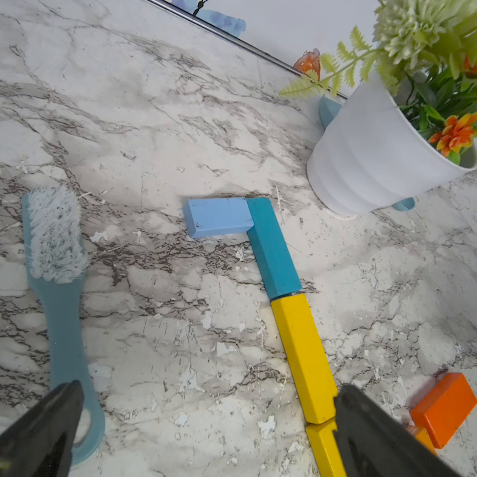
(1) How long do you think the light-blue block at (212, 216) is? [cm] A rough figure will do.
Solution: approximately 6 cm
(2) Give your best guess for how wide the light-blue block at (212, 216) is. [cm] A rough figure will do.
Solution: approximately 3 cm
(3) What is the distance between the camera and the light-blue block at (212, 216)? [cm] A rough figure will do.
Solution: approximately 23 cm
